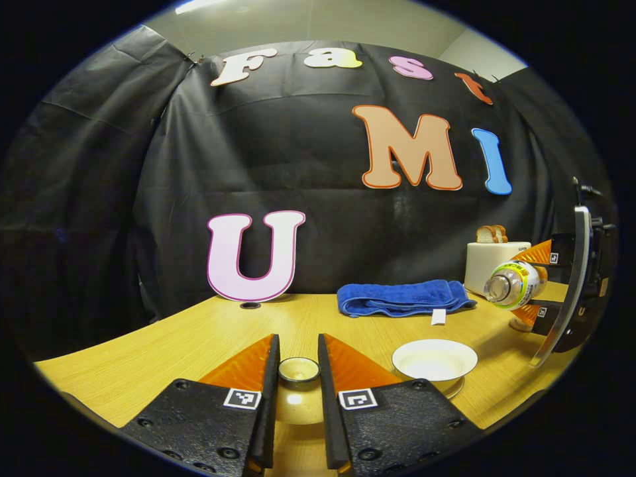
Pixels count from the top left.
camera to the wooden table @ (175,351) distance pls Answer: 8.6 inches
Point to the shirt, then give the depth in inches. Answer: I can't see the shirt here.
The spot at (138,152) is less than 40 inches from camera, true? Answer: Yes
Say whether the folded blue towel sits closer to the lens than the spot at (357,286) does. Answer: Yes
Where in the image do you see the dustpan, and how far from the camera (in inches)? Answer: No dustpan in view, so I can't say.
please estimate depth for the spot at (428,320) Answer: 14.8 inches
